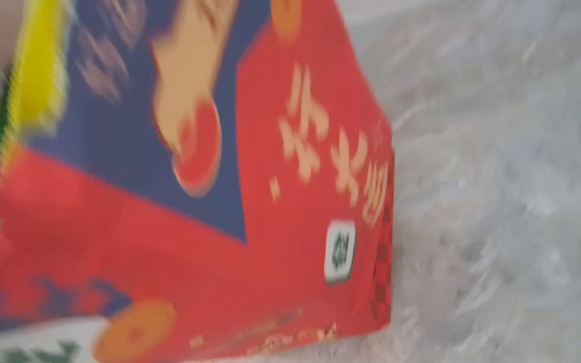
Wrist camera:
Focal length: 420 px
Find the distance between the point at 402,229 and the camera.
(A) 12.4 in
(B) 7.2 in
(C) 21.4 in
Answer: A
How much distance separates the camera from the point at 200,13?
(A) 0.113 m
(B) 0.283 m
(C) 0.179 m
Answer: A
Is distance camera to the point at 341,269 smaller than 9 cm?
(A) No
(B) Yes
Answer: A
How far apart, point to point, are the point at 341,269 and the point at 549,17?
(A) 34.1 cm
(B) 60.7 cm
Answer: A
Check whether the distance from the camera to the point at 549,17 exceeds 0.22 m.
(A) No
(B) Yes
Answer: B
